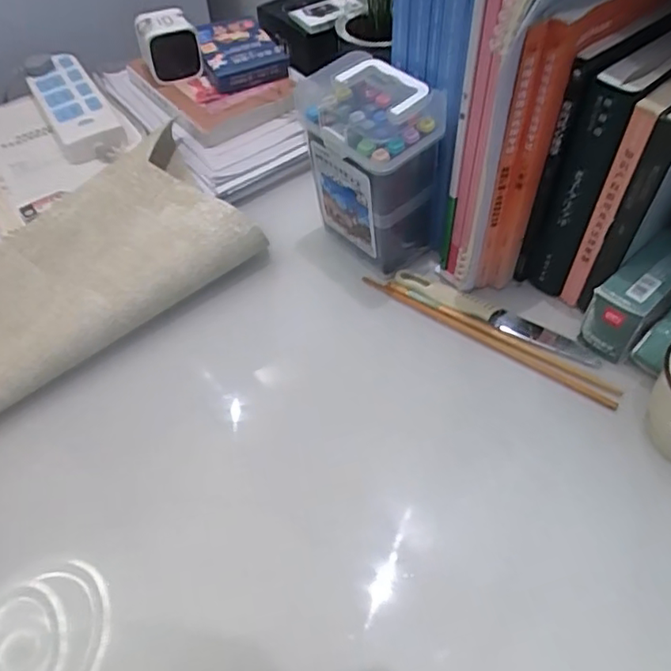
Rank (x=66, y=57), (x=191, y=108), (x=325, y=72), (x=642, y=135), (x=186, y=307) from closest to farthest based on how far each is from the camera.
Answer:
(x=642, y=135) < (x=325, y=72) < (x=186, y=307) < (x=191, y=108) < (x=66, y=57)

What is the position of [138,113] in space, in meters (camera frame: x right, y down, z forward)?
(-0.265, -0.299, 0.802)

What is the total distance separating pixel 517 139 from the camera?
46.2 centimetres

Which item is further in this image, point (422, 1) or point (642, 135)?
point (422, 1)

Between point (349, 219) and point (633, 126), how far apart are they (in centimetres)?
25.6

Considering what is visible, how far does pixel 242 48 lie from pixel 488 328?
0.482 meters

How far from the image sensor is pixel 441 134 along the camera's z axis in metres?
0.510

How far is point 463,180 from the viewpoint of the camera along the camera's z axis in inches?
20.61

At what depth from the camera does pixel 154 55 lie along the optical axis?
0.761m

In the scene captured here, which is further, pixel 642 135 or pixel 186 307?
pixel 186 307

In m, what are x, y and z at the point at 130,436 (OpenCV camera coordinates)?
(-0.187, 0.092, 0.542)

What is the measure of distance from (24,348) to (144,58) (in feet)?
1.457

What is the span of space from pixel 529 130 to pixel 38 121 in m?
0.639

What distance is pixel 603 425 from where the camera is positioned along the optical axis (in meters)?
0.500

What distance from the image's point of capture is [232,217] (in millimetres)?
589

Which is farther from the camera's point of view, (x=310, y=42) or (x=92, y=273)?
(x=310, y=42)

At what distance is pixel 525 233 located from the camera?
21.83 inches

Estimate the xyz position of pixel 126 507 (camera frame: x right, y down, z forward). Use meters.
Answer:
(-0.190, 0.156, 0.540)

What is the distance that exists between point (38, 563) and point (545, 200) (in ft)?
1.771

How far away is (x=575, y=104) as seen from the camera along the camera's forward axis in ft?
1.463

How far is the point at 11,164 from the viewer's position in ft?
2.425

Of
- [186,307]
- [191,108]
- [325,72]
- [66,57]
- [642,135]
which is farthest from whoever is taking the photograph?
[66,57]

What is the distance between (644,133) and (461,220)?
0.553 ft
